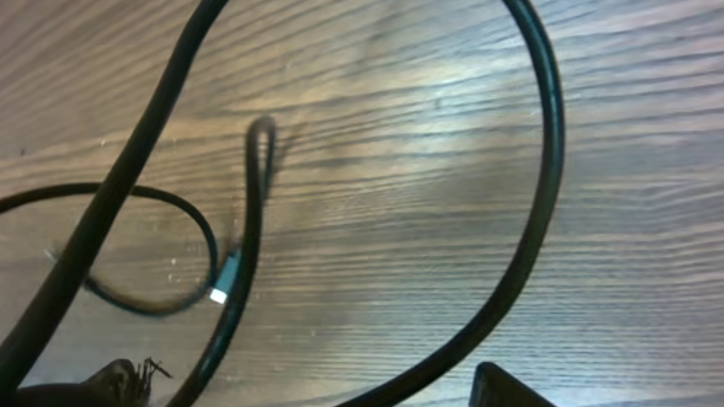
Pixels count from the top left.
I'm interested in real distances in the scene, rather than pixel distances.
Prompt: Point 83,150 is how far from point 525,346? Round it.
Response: Approximately 0.28 m.

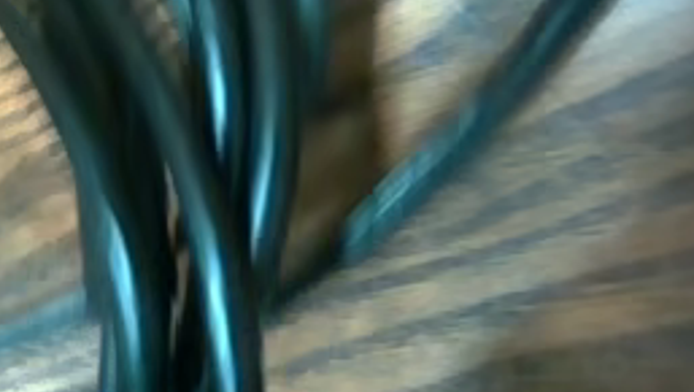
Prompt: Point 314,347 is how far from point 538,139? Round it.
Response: Approximately 0.04 m.

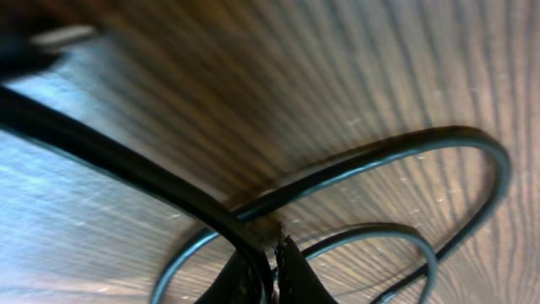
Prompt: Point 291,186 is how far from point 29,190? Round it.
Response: Approximately 0.06 m.

